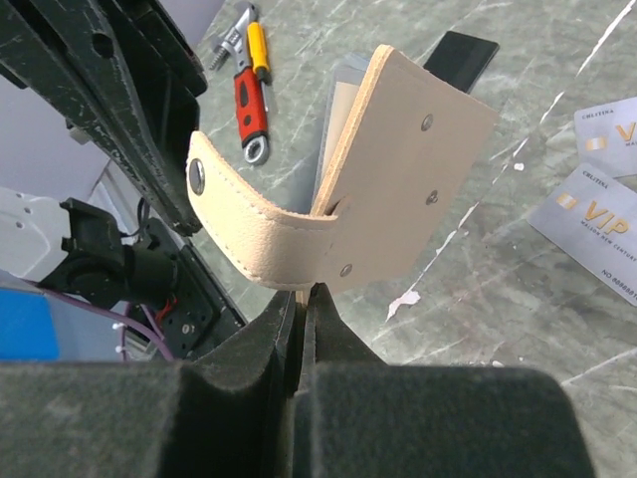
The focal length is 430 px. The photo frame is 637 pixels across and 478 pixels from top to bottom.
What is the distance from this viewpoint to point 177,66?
21.5 cm

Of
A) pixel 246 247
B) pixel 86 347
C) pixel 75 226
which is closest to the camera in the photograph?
pixel 246 247

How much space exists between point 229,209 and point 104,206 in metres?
0.648

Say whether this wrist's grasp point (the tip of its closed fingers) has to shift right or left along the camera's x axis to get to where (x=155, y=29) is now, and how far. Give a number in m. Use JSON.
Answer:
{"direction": "left", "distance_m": 0.071}

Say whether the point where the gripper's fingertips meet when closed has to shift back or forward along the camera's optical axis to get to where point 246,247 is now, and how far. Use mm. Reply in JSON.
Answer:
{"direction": "back", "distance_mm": 45}

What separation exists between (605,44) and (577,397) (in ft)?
0.793

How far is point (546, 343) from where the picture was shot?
0.275 m

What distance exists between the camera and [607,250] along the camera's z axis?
0.268m

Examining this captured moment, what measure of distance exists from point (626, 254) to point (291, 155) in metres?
0.312

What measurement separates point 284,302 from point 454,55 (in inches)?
13.01

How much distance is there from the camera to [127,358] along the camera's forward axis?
1.752 feet

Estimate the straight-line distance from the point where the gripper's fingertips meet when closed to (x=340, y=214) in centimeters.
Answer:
4.5

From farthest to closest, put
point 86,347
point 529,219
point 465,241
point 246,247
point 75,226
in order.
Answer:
point 86,347, point 75,226, point 465,241, point 529,219, point 246,247

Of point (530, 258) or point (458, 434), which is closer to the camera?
point (458, 434)

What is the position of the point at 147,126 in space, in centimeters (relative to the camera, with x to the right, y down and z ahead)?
(-7.1, -4.7, 18.1)

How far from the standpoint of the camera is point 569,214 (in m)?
0.286

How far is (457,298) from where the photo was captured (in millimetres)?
317

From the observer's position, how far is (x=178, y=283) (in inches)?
19.66

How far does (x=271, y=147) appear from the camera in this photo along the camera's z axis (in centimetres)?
48.3

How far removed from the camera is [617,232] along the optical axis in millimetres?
267

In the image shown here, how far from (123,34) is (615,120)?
0.299m

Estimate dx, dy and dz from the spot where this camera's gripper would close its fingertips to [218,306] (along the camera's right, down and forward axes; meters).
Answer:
(-0.103, 0.054, 0.316)

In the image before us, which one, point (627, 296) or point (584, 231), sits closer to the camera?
point (627, 296)

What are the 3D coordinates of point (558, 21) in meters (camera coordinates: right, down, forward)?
(0.183, -0.166, 0.323)

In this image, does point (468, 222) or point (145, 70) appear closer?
point (145, 70)

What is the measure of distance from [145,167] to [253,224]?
10.2 centimetres

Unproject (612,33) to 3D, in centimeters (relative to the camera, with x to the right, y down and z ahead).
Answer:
(20.7, -14.5, 29.8)
